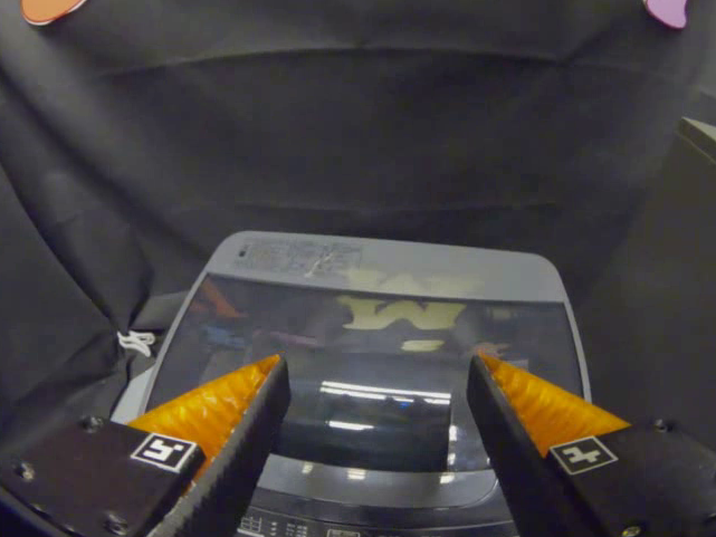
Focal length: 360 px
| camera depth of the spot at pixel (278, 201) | 62.4 cm |
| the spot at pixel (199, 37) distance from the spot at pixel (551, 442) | 59.2 cm |
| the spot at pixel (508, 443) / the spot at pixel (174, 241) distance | 80.2 cm |
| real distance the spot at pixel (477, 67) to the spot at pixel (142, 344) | 114.2 cm |
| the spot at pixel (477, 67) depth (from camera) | 39.8 cm |
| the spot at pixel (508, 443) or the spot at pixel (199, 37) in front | the spot at pixel (508, 443) |
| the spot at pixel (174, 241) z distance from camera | 73.9 cm |
